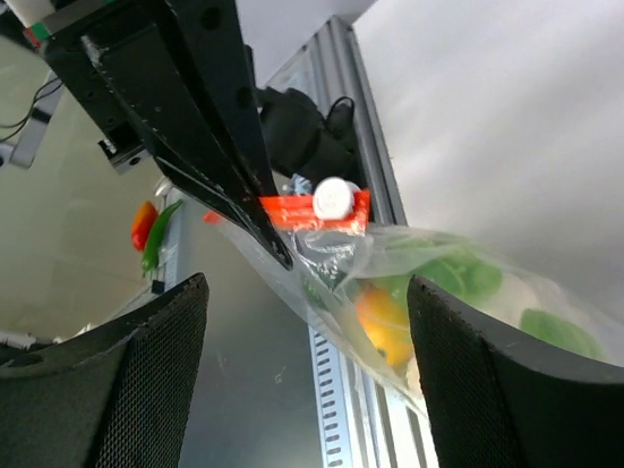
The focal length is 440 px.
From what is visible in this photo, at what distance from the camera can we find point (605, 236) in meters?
0.32

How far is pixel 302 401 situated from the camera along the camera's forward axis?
19.39 inches

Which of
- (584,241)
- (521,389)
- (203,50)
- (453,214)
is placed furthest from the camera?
(453,214)

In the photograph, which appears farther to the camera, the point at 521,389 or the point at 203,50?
the point at 203,50

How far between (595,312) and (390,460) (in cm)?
21.2

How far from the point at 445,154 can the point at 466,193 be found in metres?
0.06

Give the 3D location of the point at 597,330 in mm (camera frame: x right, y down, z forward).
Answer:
(198, 67, 305)

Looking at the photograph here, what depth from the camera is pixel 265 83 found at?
82.6 cm

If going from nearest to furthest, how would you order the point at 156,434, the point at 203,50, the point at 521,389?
the point at 521,389, the point at 156,434, the point at 203,50

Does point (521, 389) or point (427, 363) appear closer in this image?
point (521, 389)

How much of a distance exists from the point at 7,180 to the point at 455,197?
1641 mm

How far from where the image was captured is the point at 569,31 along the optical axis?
39.8 cm

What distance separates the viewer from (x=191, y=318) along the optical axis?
0.426ft

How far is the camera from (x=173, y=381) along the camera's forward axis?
0.11m

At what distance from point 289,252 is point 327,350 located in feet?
1.01

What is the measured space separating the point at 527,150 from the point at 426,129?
12.5 centimetres

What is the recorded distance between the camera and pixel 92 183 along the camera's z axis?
1608 mm

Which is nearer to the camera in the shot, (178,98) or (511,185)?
(178,98)

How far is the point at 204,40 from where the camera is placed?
0.513 feet

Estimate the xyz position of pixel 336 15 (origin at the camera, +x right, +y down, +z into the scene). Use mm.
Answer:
(41, -359, 722)

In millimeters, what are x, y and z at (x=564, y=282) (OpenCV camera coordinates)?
(191, 37, 334)

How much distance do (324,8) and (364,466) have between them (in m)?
0.66

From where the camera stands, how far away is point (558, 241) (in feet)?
1.14
